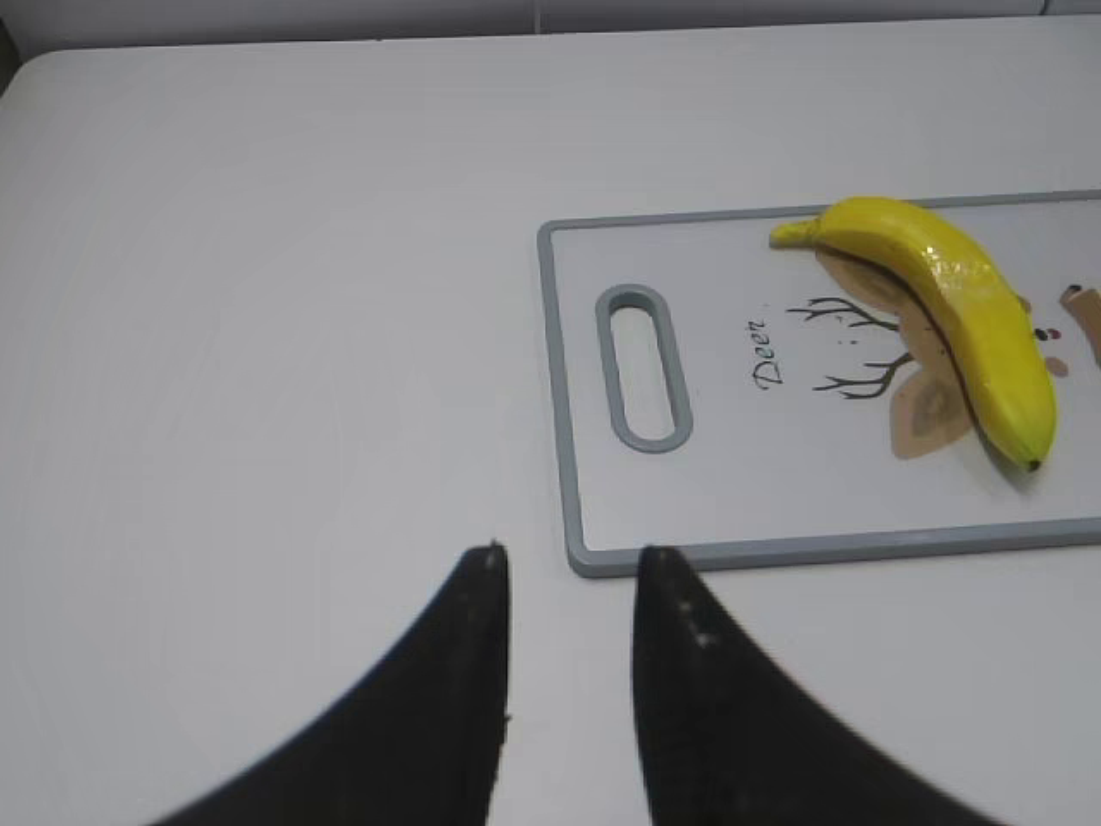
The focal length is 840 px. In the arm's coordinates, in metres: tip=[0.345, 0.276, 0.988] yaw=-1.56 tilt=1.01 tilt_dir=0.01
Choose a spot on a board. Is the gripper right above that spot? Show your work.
Board: pixel (559, 432)
Where the gripper would land: below the image
Error right in the image ≈ -0.001 m
Error up in the image ≈ 0.186 m
Image right, in the arm's axes = (cos(yaw), sin(yaw)) = (cos(-1.56), sin(-1.56)) = (0.011, -1.000)
Image up, in the arm's axes = (-sin(yaw), cos(yaw)) = (1.000, 0.011)
Move = error right × image right + error up × image up = -0.001 × (0.011, -1.000) + 0.186 × (1.000, 0.011) = (0.186, 0.003) m
Target = tip + move = (0.345, 0.276) + (0.186, 0.003) = (0.531, 0.279) m
Length of the move = √(0.186² + 0.003²) = 0.186 m
Lined up (within 0.02 m)? 0.186 ≥ 0.02, so no
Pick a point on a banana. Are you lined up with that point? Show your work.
Banana: pixel (955, 317)
Where the gripper would land: below the image
Error right in the image ≈ 0.197 m
Error up in the image ≈ 0.241 m
Image right, in the arm's axes = (cos(yaw), sin(yaw)) = (cos(-1.56), sin(-1.56)) = (0.011, -1.000)
Image up, in the arm's axes = (-sin(yaw), cos(yaw)) = (1.000, 0.011)
Move = error right × image right + error up × image up = 0.197 × (0.011, -1.000) + 0.241 × (1.000, 0.011) = (0.243, -0.194) m
Target = tip + move = (0.345, 0.276) + (0.243, -0.194) = (0.588, 0.082) m
Length of the move = √(0.243² + (-0.194)²) = 0.311 m
Lined up (within 0.02 m)? 0.311 ≥ 0.02, so no
